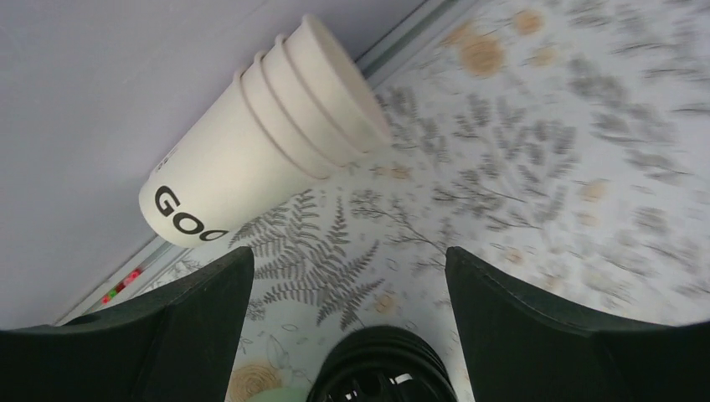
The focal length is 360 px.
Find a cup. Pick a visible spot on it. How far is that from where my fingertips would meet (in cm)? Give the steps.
Where the fingertips would meet: at (351, 250), depth ≈ 14.9 cm
Cup: at (225, 176), depth ≈ 20.7 cm
Ahead = object depth − fingertip depth = 20.7 − 14.9 = 5.8 cm
Right of the fingertips ≈ -7.3 cm
Down from the fingertips ≈ -3.5 cm
Straight-line distance = √(ahead² + right² + down²) = √(5.8² + (-7.3)² + (-3.5)²) = 10.0 cm
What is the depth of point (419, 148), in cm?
26.1
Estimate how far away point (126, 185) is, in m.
0.240
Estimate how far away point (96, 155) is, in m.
0.200
